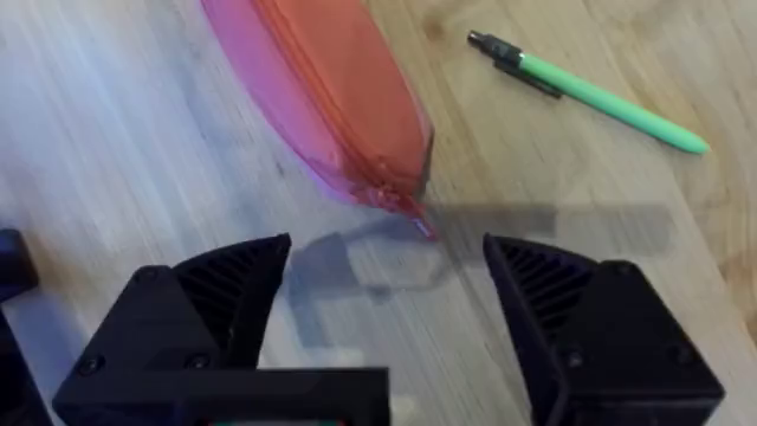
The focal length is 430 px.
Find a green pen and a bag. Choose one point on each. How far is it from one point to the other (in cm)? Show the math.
Green pen: pixel (532, 70), depth ~ 25.0 cm
Bag: pixel (305, 49), depth ~ 19.2 cm
Offset in the image plane ~ 12.1 cm
Depth offset = 25.0 - 19.2 = 5.8 cm
Total distance = sqrt(offset in the image plane**2 + depth offset**2) = sqrt(12.1**2 + 5.8**2) = 13.4 cm
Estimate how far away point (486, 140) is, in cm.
26.3
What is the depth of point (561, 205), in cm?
25.9
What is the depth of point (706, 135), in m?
0.25
